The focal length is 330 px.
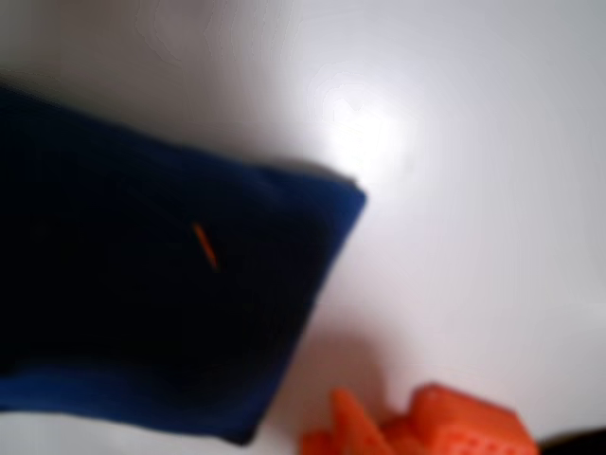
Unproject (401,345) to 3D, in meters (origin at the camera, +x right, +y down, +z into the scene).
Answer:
(0.033, 0.038, 0.110)

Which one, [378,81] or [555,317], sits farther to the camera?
[555,317]

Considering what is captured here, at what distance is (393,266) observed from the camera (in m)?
0.093

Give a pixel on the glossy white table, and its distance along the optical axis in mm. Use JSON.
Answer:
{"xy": [473, 190], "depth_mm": 81}

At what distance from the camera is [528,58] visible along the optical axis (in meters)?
0.066

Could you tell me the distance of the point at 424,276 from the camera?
0.095m

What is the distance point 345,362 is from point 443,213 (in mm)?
61

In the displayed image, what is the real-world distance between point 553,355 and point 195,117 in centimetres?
14.1

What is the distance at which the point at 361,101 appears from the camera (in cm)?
6.9

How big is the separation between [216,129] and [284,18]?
2.5 cm

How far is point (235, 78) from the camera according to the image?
0.218ft

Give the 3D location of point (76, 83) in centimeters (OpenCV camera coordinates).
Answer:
(-4.5, -3.0, 6.5)

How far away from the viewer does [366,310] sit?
0.101m

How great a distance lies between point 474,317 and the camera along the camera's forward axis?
0.344ft

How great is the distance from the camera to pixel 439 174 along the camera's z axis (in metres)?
0.079

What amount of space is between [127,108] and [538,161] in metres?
0.093

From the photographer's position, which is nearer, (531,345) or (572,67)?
(572,67)

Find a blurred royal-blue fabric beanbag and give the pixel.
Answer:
(162, 314)
